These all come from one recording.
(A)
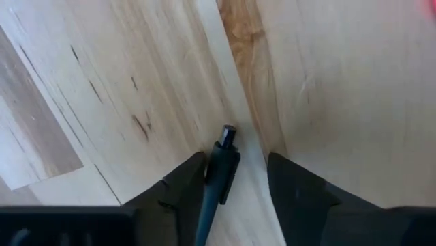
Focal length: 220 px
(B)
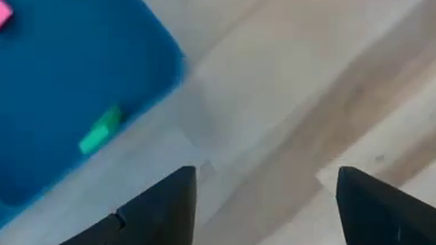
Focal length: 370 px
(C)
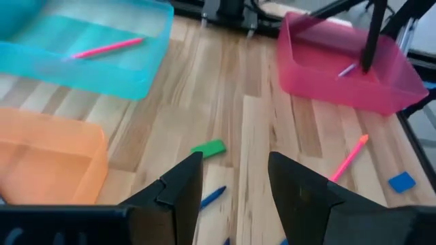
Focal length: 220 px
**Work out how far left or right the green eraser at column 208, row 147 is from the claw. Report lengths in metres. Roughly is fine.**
left by 0.03 m

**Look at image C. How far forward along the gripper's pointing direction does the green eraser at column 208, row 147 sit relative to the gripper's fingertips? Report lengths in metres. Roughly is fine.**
0.19 m

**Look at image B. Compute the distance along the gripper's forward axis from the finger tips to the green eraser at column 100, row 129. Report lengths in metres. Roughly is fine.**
0.10 m

